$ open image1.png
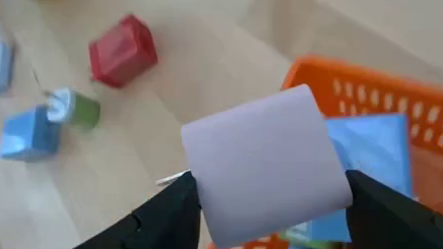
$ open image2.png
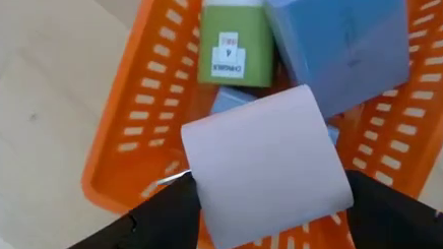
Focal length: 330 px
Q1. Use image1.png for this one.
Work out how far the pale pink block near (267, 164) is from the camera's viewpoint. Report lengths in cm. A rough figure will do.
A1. 10

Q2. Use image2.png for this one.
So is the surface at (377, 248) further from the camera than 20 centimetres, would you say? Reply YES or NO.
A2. NO.

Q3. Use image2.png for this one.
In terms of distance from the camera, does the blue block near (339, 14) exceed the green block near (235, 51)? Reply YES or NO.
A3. NO.

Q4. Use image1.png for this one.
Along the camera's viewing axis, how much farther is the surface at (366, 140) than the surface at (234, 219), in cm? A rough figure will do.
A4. 4

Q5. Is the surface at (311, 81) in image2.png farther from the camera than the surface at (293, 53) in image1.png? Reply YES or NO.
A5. NO.

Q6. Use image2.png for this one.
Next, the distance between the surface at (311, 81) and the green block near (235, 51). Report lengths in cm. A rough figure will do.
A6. 3

